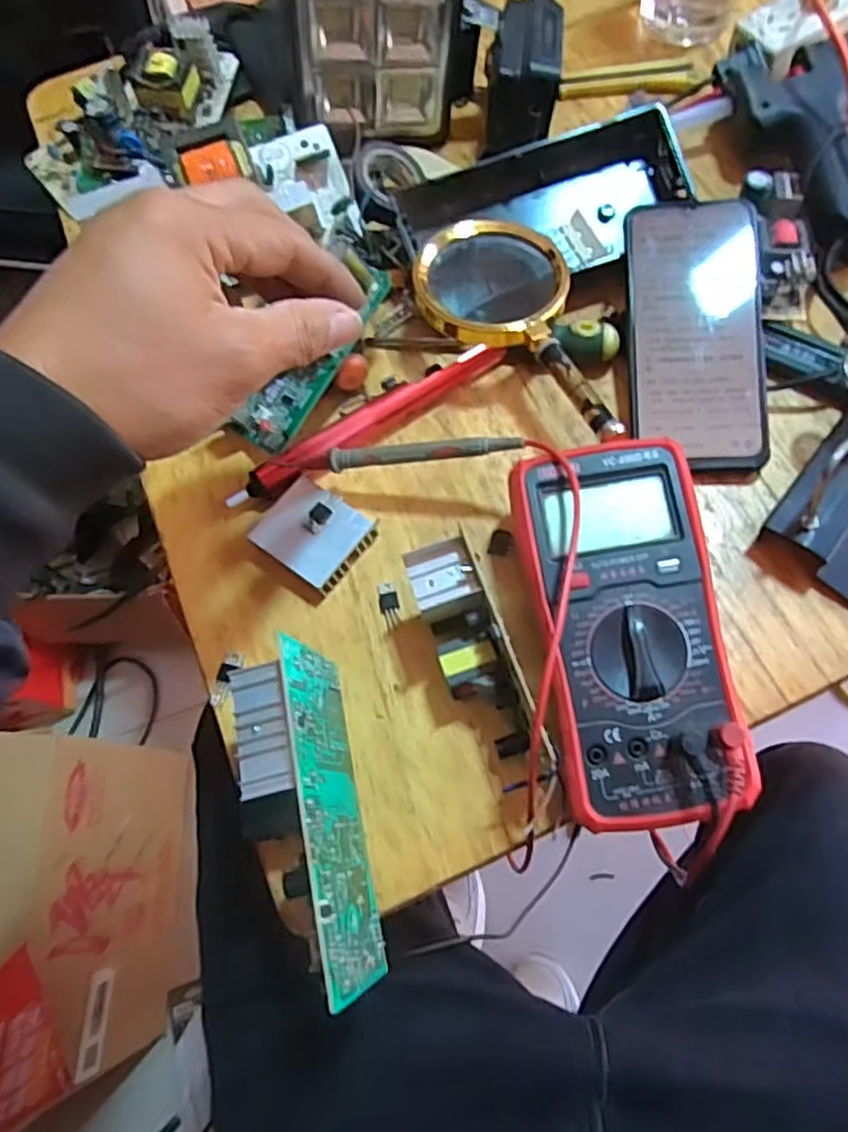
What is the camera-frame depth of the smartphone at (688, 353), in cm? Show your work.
Opposite edges: (687, 203), (702, 474)
True size parallel to the image plane ~ 15.9 cm
Apparent size = sqrt((702 - 687)**2 + (474 - 203)**2) = 271 px
Focal length ~ 680 px
Depth = focal length * true size / apparent size = 680 * 15.9 / 271 = 39.9 cm
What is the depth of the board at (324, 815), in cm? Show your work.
Opposite edges: (281, 635), (346, 1009)
True size parallel to the image plane ~ 16.8 cm
Apparent size = sqrt((346 - 281)**2 + (1009 - 635)**2) = 380 px
Depth = focal length * true size / apparent size = 680 * 16.8 / 380 = 30.1 cm
